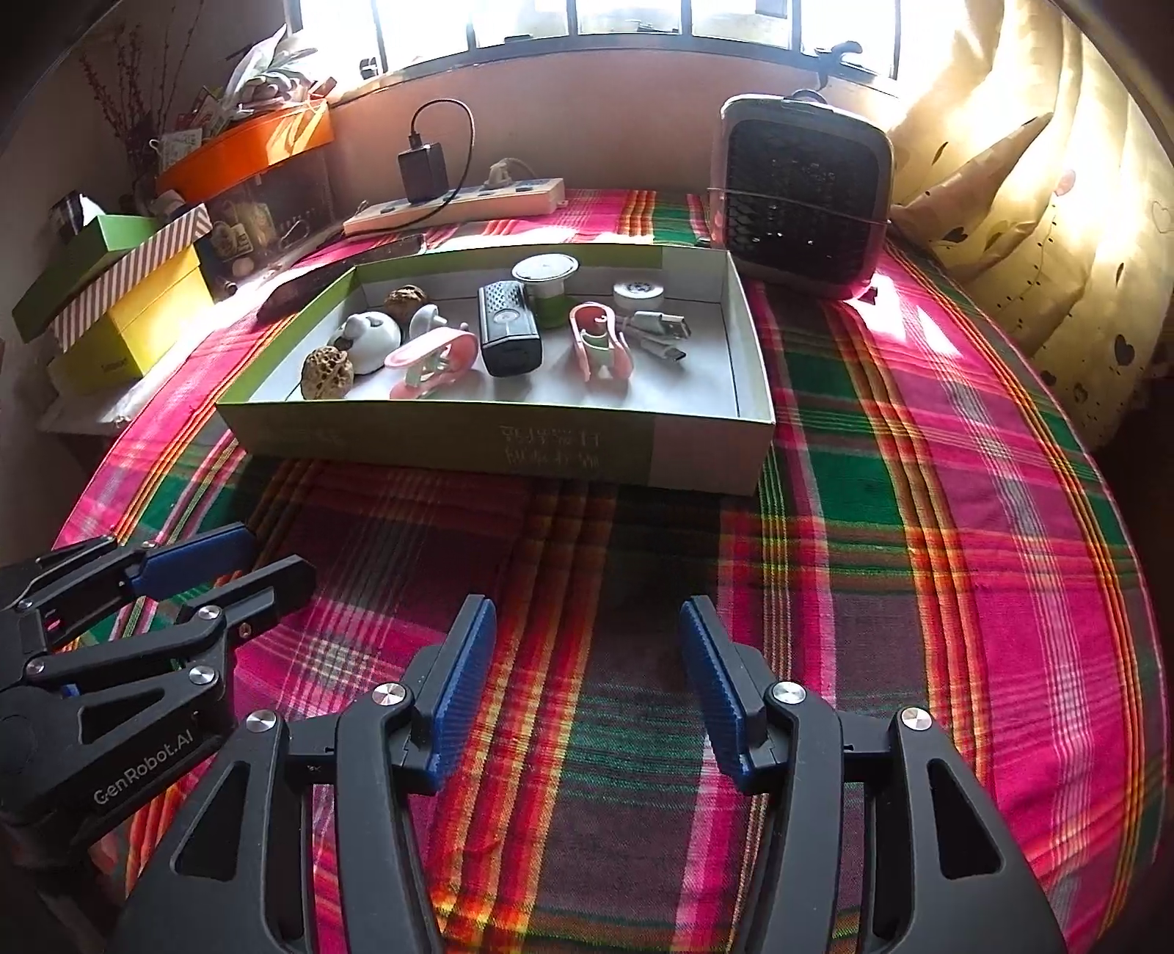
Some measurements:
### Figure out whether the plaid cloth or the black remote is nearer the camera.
The plaid cloth

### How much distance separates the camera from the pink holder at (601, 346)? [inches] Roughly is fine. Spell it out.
Eight inches

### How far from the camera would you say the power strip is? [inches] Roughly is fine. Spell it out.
Fifteen inches

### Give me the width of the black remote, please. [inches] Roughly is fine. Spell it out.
One inch

